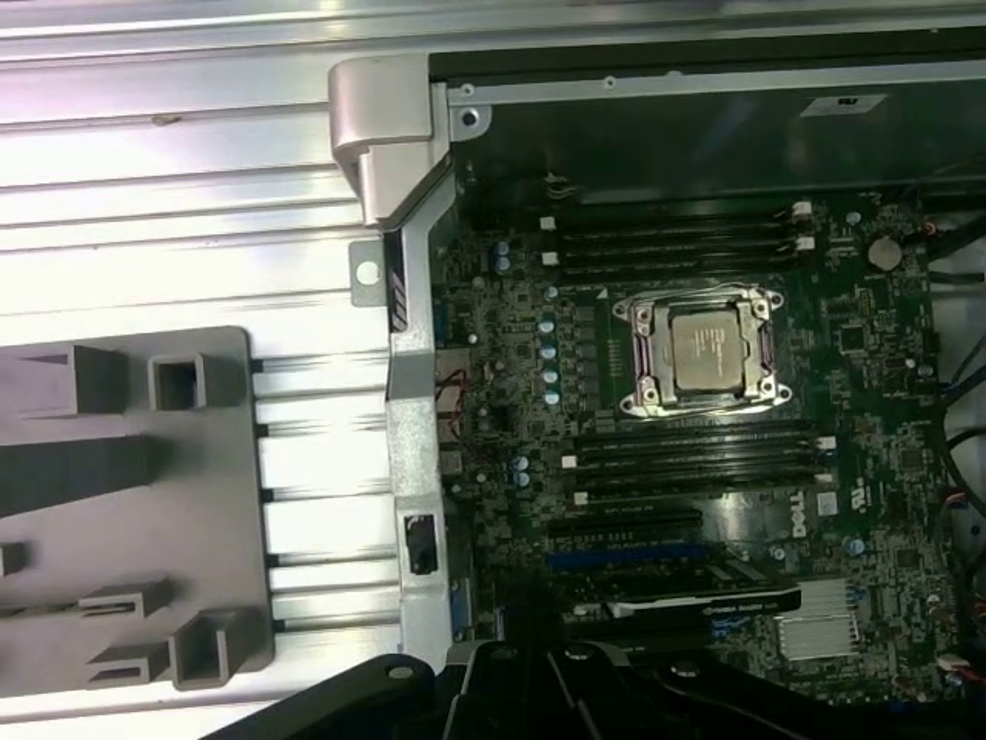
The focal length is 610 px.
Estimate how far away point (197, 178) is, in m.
0.378
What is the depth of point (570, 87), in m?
0.212
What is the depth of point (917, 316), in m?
0.363
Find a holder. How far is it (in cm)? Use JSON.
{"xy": [124, 511], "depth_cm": 36.2}
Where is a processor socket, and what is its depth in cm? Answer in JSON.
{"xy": [706, 350], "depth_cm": 35.3}
